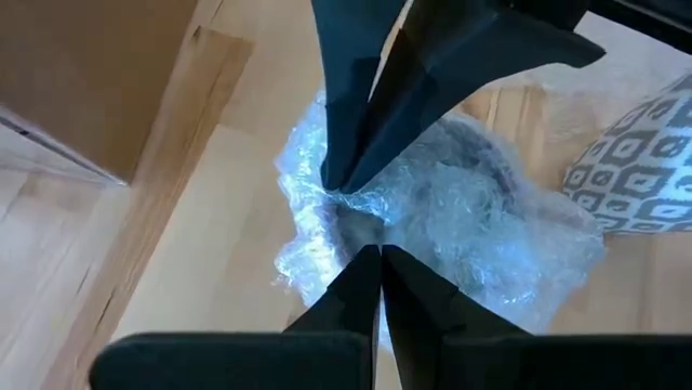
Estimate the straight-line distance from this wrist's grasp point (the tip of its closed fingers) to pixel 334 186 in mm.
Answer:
44

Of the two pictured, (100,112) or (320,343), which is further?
(100,112)

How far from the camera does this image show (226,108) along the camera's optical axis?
0.233m

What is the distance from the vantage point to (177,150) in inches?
8.69

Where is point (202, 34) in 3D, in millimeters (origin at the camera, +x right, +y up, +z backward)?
(-104, 116, -247)

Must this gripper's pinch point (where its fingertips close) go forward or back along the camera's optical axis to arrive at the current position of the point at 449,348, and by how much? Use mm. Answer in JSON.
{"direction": "back", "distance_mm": 55}

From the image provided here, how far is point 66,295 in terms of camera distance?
0.626 feet

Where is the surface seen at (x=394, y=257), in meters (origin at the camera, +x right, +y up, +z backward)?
(0.012, -0.016, -0.094)

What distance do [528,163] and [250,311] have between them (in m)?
0.209

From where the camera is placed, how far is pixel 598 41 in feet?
0.947

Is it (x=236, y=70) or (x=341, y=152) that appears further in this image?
(x=236, y=70)

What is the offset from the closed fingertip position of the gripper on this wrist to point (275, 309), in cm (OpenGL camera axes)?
(-5.2, -4.5, -9.1)

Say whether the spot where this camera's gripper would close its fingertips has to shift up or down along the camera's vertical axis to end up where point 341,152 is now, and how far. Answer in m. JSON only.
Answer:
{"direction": "up", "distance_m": 0.035}

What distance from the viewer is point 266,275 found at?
20.5 cm

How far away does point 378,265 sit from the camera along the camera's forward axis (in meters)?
0.088

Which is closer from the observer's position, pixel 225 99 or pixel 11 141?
pixel 11 141

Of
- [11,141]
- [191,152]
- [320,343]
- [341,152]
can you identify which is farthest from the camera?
[191,152]

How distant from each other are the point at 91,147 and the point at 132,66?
0.056 m

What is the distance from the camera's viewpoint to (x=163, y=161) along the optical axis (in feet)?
0.714

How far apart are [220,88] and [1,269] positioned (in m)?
0.160

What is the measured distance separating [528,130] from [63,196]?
1.012 ft

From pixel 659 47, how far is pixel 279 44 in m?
0.317

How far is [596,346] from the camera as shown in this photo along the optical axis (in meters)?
0.035

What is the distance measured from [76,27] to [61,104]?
0.126 ft

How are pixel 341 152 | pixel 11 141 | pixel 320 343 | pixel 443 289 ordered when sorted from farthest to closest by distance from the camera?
pixel 11 141
pixel 341 152
pixel 443 289
pixel 320 343

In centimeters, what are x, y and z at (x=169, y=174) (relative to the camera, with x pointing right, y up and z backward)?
(-11.1, 1.4, -21.6)

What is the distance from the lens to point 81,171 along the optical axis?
0.663 ft
